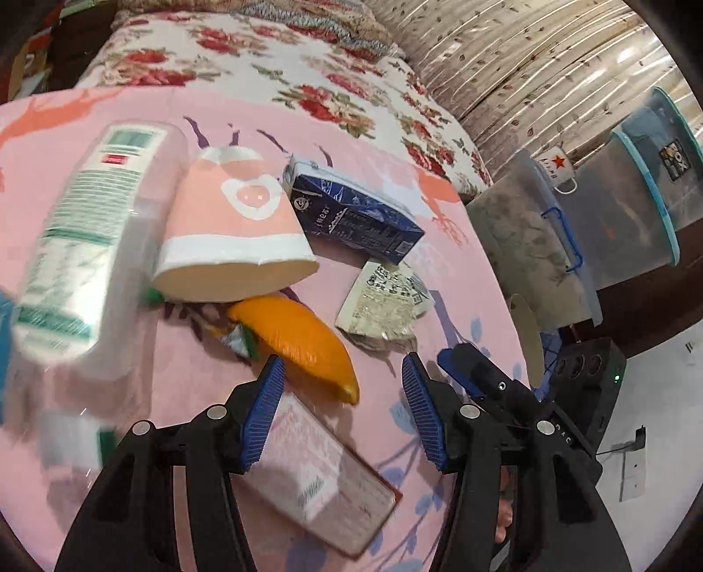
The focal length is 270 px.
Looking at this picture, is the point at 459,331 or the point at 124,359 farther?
the point at 459,331

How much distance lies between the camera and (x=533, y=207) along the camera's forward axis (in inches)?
19.80

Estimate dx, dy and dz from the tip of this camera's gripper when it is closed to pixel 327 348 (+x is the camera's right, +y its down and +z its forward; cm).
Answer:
(-0.9, -0.7, 1.2)

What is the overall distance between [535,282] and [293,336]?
64.6cm

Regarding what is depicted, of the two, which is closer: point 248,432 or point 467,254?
point 248,432

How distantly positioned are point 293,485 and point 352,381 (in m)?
0.07

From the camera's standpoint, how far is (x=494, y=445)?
57 mm

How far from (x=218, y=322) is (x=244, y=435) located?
0.305ft

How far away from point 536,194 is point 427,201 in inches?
13.50

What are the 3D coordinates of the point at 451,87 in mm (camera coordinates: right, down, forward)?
(574, -1117, 1043)

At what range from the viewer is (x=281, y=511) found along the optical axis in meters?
0.10

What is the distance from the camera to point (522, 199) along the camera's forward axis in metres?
0.52

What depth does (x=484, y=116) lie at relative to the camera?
99.3cm

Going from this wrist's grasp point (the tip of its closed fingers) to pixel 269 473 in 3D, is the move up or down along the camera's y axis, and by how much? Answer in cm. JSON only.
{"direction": "down", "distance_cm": 5.1}

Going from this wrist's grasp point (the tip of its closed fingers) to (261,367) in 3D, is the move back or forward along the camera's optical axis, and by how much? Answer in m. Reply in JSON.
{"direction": "forward", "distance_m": 0.022}

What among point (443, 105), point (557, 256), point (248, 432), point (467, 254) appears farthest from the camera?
point (443, 105)

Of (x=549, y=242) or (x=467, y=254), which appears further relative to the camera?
(x=549, y=242)

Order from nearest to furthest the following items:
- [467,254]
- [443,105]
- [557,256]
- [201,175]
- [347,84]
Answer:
[201,175], [467,254], [557,256], [347,84], [443,105]

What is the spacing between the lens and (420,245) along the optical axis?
1.052 feet

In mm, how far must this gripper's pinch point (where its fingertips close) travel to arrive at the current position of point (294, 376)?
48

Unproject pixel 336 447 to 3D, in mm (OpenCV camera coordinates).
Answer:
(-4, 83, 132)

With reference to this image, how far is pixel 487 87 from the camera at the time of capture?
899 millimetres

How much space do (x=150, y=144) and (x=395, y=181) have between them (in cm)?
33.9

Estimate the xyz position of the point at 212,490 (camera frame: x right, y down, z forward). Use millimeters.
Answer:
(-31, 45, 45)

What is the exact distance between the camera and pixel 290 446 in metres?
0.12

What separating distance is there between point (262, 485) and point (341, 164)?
0.32m

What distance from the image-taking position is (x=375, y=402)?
190mm
